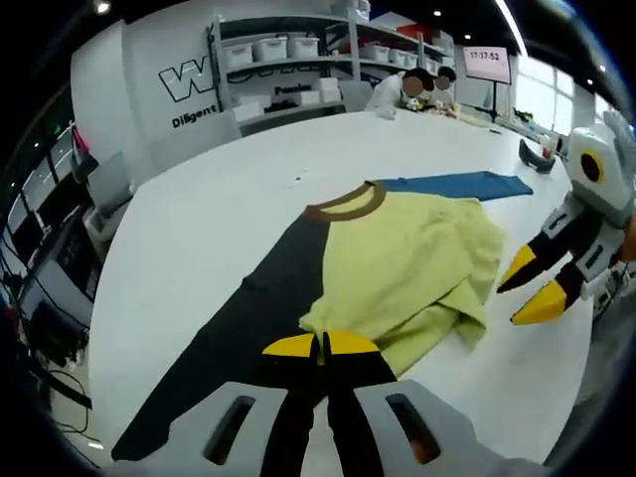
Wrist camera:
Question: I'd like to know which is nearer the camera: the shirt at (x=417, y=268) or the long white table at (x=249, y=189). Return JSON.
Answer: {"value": "shirt"}

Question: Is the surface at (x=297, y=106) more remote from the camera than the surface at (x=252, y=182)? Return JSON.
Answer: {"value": true}

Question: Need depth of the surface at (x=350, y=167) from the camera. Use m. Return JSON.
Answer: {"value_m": 0.419}

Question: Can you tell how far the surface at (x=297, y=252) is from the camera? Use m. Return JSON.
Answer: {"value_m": 0.246}

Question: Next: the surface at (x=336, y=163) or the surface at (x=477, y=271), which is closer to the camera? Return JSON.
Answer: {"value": "surface at (x=477, y=271)"}

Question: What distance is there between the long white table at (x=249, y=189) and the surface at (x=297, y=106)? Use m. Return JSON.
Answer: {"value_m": 1.931}

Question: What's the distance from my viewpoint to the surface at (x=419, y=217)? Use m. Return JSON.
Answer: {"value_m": 0.274}

